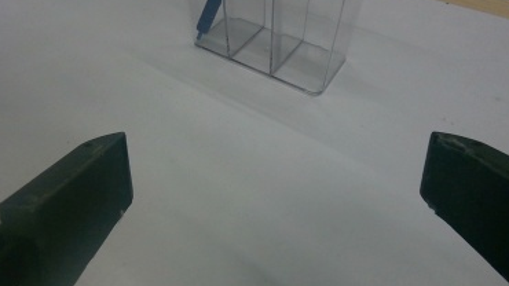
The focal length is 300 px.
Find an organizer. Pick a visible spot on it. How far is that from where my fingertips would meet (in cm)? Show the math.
Where the fingertips would meet: at (270, 140), depth ≈ 11.2 cm
Organizer: at (274, 7), depth ≈ 19.1 cm
Forward = object depth - fingertip depth = 19.1 - 11.2 = 7.9 cm
Right of the fingertips ≈ 0.9 cm
Down from the fingertips ≈ -8.1 cm
Straight-line distance = √(forward² + right² + down²) = √(7.9² + 0.9² + (-8.1)²) = 11.4 cm
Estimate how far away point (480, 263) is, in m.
0.153
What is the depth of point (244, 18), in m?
0.216
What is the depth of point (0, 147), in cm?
20.4
